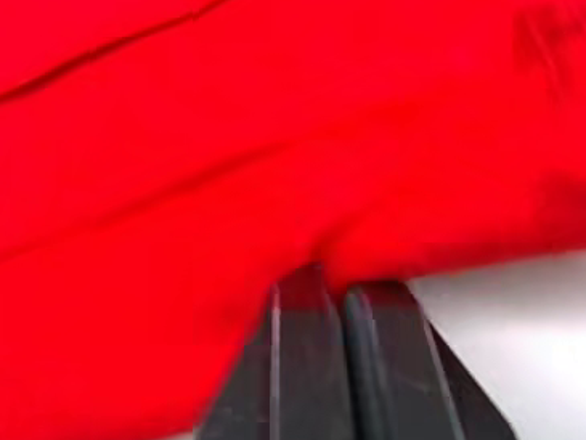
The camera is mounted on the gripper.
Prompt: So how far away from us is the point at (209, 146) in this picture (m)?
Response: 0.109 meters

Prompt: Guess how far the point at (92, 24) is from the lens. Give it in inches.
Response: 4.9 inches

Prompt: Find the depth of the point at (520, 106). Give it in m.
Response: 0.088 meters

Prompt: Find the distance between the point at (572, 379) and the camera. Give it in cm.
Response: 8.8 centimeters

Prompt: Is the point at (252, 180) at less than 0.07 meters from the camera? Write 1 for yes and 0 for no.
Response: 0

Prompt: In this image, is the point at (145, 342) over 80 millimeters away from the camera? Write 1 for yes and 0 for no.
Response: 1

